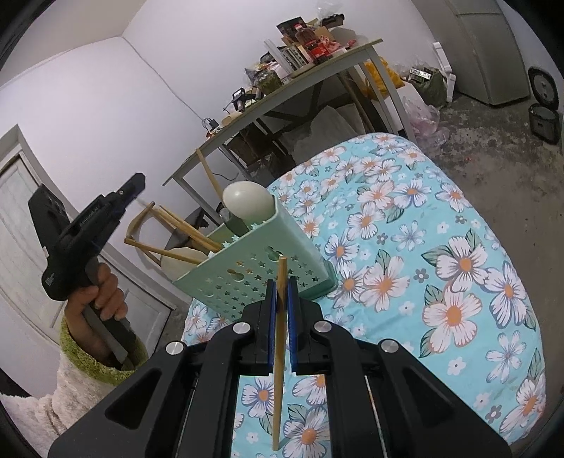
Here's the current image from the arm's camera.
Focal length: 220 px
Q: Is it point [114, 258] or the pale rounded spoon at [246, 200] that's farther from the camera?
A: Point [114, 258] is further away.
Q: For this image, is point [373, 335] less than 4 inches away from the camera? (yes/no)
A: no
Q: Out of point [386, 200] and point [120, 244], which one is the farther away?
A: Point [120, 244] is farther.
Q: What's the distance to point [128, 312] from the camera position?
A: Close to 49.8 inches.
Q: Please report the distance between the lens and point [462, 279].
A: Somewhere near 6.5 inches.
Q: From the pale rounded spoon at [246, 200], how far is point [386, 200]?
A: About 8.6 inches, straight-line.
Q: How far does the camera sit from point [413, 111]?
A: 41.0 inches from the camera.
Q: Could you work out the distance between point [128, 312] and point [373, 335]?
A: It comes to 67.3 inches.
